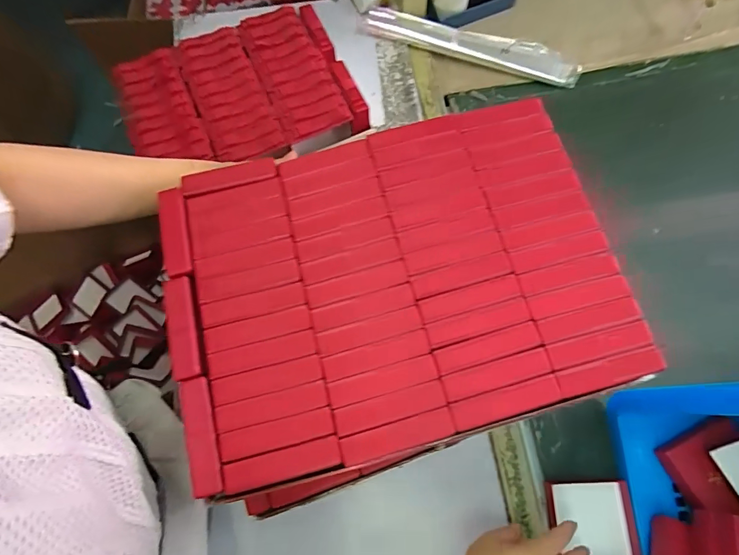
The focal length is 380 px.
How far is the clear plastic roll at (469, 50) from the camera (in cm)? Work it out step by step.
Edges: (362, 16), (580, 73)
Real size: about 38.1 cm
Apparent size = sqrt((580 - 362)^2 + (73 - 16)^2) = 225 px
Distance from the camera = focal length * real size / apparent size = 380 * 38.1 / 225 = 64.3 cm
